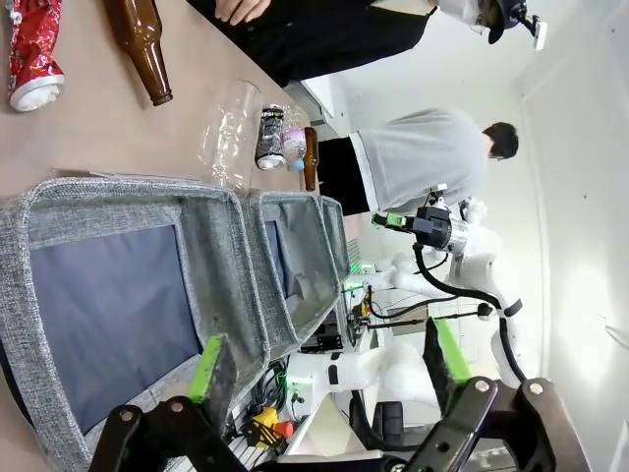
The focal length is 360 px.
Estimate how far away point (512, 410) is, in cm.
8.1
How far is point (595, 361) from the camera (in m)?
2.006
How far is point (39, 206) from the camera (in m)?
0.216
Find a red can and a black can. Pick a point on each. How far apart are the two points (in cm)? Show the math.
Red can: at (32, 50), depth ≈ 17.4 cm
Black can: at (271, 138), depth ≈ 68.2 cm
Offset in the image plane ≈ 13.9 cm
Depth offset = 68.2 - 17.4 = 50.8 cm
Straight-line distance = √(offset in the image plane² + depth offset²) = √(13.9² + 50.8²) = 52.7 cm
